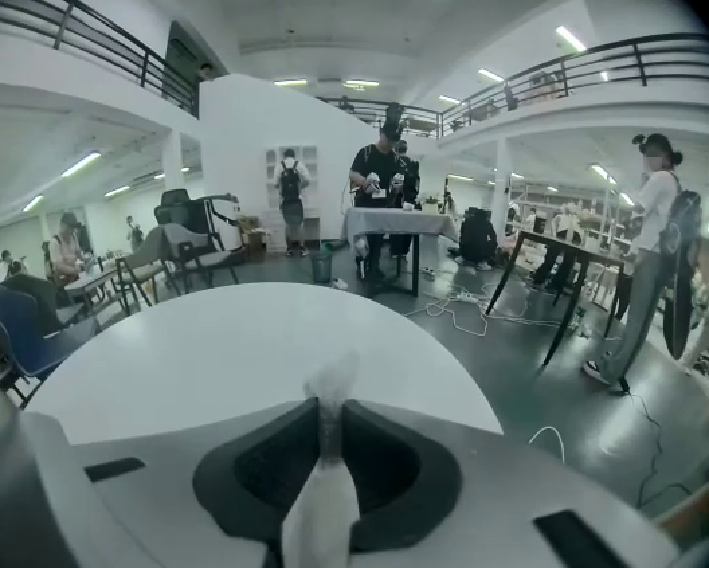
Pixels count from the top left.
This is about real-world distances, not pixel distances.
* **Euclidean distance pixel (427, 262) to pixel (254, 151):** 3.79 metres
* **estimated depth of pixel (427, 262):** 3.22 metres
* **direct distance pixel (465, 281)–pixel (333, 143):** 3.46 metres
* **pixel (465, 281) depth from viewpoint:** 2.52 metres
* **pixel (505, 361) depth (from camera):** 1.15 metres
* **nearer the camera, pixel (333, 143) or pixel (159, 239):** pixel (159, 239)
